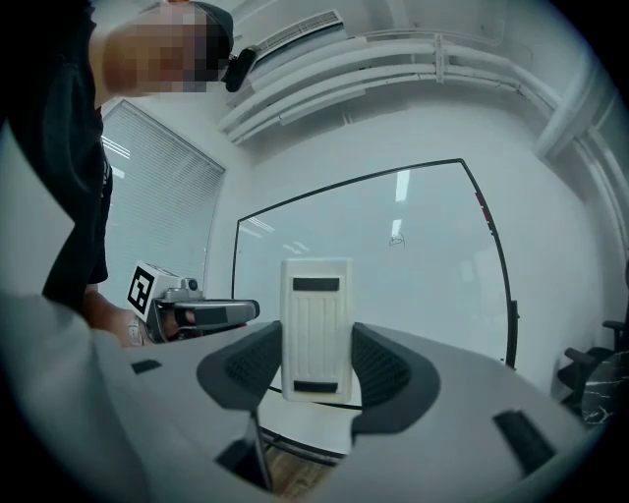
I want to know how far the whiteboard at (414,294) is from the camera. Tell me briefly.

Looks like 422 millimeters.

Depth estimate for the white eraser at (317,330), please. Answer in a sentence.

Its depth is about 107 millimeters.

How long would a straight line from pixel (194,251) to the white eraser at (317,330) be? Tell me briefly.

Somewhere around 1213 millimeters.

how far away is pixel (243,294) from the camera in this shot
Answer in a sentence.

The depth is 727 millimeters.

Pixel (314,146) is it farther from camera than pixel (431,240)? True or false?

True

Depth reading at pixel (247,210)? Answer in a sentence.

It's roughly 1381 millimeters from the lens.

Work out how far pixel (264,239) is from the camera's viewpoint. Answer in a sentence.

It's about 742 millimeters away.

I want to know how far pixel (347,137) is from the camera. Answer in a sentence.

It's 1084 millimeters away.

